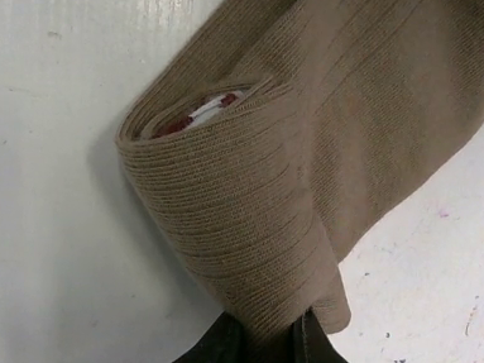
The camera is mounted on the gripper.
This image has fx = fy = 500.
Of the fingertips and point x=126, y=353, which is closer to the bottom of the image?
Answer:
Point x=126, y=353.
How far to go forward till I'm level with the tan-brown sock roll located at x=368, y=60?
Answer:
2.2 inches.
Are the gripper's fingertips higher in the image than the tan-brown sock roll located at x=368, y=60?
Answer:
No.
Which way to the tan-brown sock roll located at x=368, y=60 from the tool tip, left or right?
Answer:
Right.
